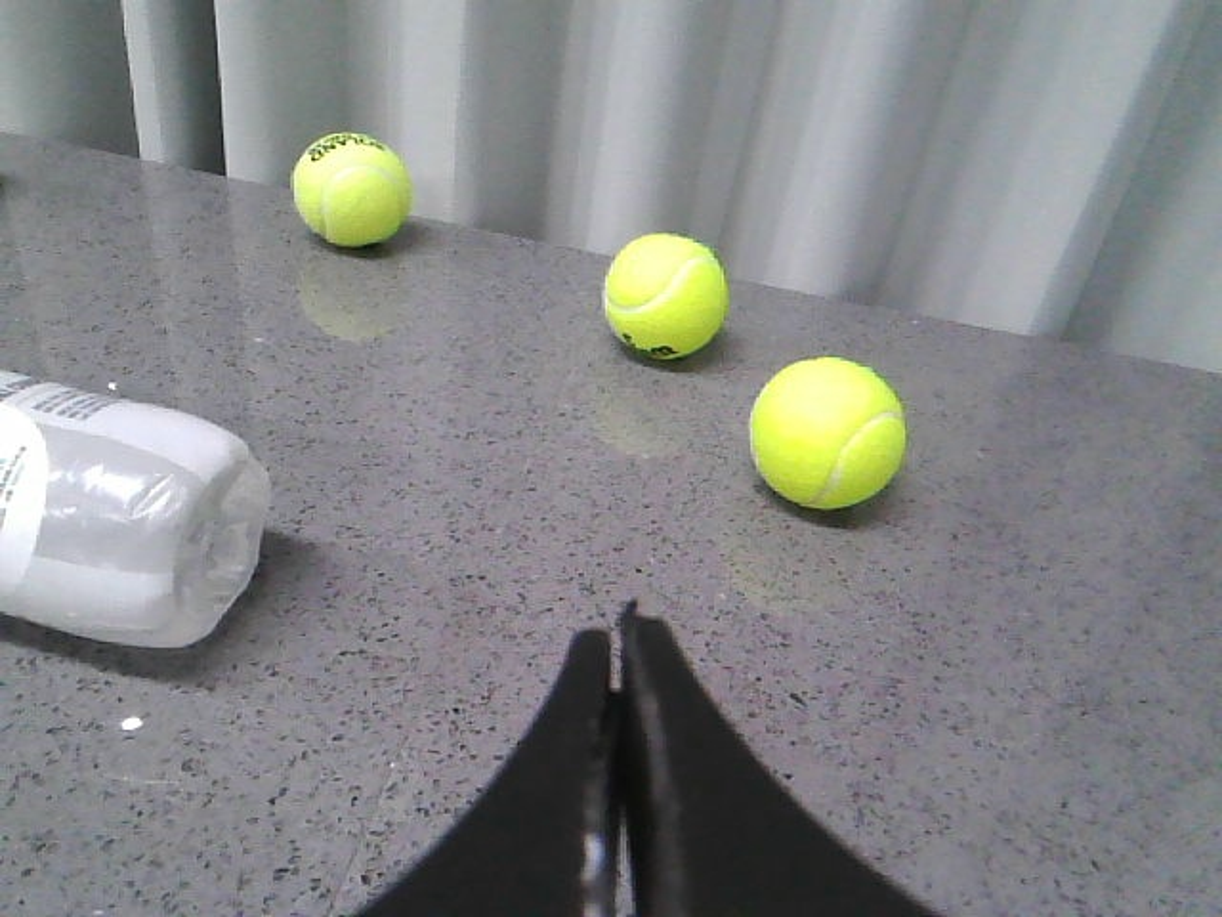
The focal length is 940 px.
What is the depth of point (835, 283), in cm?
63.7
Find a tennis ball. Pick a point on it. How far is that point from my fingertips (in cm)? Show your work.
Where the fingertips would meet: at (629, 694), depth ≈ 11.7 cm
Tennis ball: at (829, 438), depth ≈ 39.0 cm
Forward = object depth - fingertip depth = 39.0 - 11.7 = 27.3 cm
Right of the fingertips ≈ 9.0 cm
Down from the fingertips ≈ -3.1 cm
Total distance = √(forward² + right² + down²) = √(27.3² + 9.0² + (-3.1)²) = 28.9 cm
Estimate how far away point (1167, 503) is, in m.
0.47
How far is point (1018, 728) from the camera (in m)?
0.33
